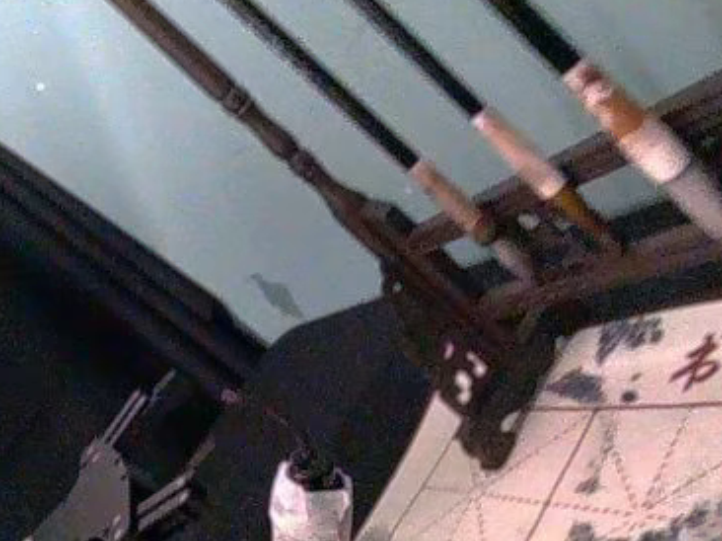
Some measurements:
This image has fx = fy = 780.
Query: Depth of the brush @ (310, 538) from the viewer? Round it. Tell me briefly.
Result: From the viewpoint of this photo, the brush @ (310, 538) is 5in away.
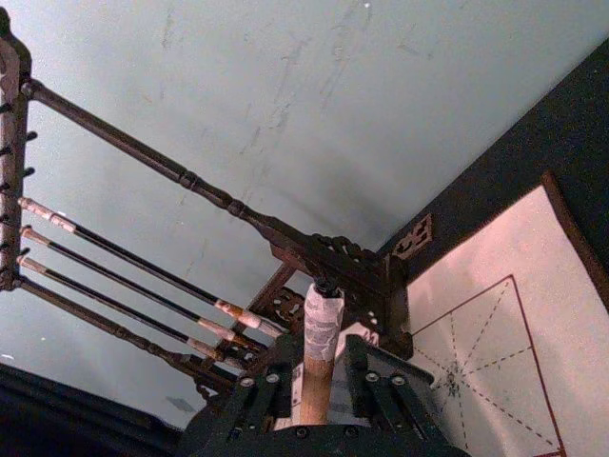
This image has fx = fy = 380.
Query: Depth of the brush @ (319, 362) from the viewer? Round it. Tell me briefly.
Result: From the viewpoint of this photo, the brush @ (319, 362) is 6in away.
